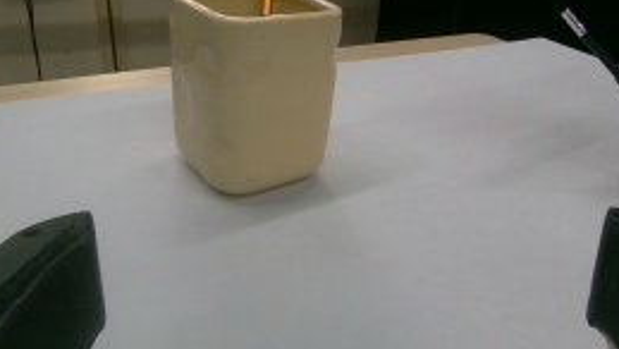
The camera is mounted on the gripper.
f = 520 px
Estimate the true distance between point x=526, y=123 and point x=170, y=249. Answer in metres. Around 0.338m.
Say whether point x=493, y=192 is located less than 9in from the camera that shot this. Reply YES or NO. NO.
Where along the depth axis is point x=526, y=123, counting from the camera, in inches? Around 18.3in.
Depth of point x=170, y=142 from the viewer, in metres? Around 0.375m.
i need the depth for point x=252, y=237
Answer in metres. Around 0.288m.
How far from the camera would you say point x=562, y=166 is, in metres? Around 0.398m.
